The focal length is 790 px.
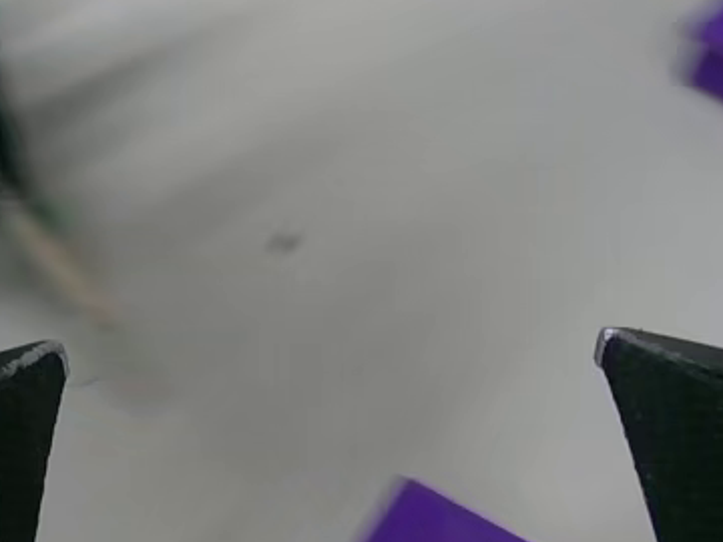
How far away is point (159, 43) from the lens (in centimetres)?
26.1

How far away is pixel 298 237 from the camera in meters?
0.202

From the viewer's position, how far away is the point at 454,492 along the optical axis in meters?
0.149

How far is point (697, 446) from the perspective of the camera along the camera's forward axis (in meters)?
0.086

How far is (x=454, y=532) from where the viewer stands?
5.10 inches

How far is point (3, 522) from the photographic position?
0.075 m

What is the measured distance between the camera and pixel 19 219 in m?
0.157

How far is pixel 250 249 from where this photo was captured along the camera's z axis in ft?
0.651

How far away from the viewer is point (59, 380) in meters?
0.101
